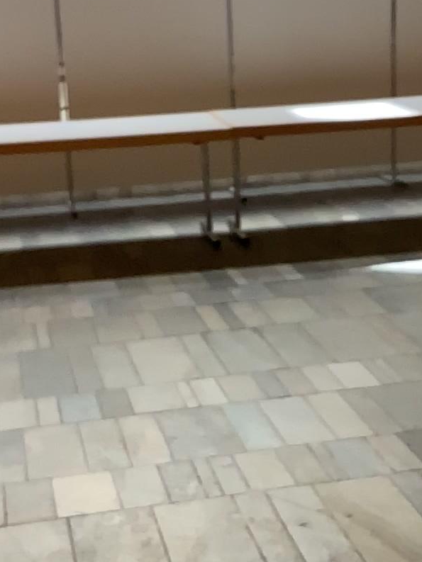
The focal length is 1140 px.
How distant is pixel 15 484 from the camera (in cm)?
369

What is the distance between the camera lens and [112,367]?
15.6 feet

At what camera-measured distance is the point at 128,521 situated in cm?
340

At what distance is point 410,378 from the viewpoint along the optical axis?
14.6 ft

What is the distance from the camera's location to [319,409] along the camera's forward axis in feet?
13.7
